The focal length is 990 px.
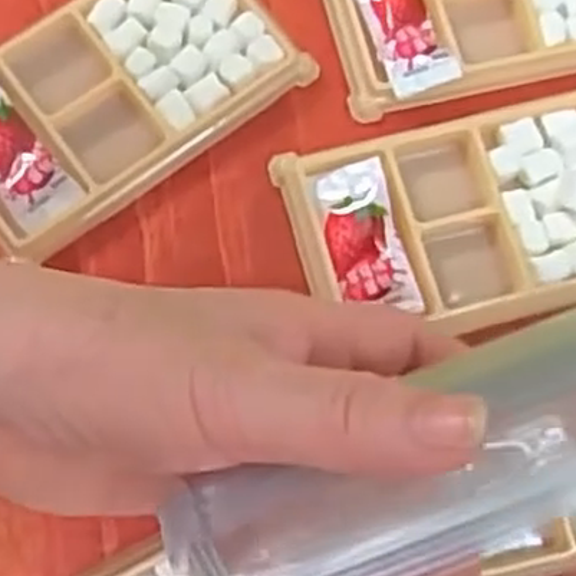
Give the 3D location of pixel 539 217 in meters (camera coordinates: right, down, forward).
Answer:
(0.090, -0.026, 0.365)

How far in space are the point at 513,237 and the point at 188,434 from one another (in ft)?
0.595

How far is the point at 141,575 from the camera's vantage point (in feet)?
1.065

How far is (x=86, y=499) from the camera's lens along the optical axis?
267mm

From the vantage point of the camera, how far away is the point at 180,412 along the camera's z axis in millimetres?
229

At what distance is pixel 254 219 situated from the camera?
0.364 m

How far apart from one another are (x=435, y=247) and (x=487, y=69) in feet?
0.232

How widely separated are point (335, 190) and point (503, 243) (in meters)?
0.065

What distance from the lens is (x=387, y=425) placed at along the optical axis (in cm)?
21.8

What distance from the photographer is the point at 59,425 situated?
0.779 feet

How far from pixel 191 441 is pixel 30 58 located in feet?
0.626

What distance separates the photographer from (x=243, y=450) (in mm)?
230

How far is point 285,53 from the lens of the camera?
36.4 cm

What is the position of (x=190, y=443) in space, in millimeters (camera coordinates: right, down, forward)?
(-23, 36, 230)

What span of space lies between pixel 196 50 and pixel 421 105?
0.291 feet

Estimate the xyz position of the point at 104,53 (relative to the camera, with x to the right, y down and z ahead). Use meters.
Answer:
(-0.068, -0.086, 0.355)

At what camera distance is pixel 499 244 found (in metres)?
0.371

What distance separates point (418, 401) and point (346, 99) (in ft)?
0.612
